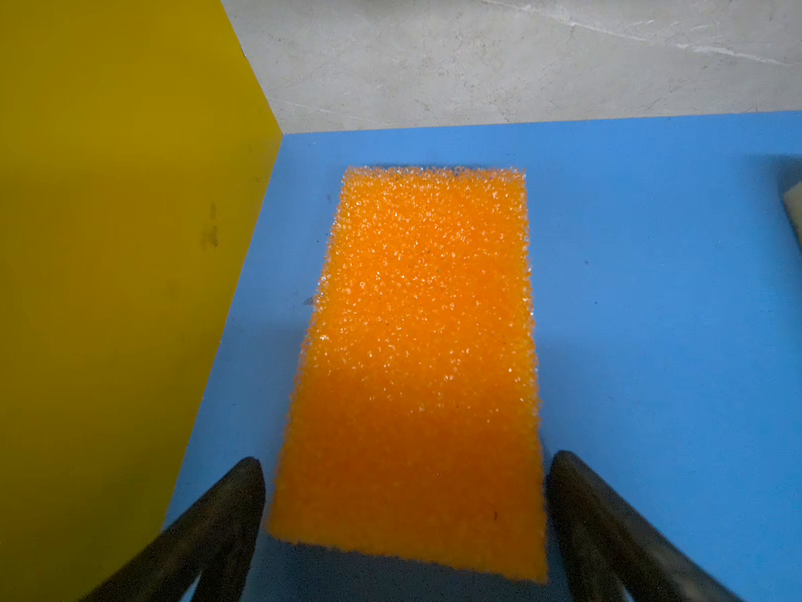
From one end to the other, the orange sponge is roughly 12 centimetres.
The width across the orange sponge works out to 7 centimetres.
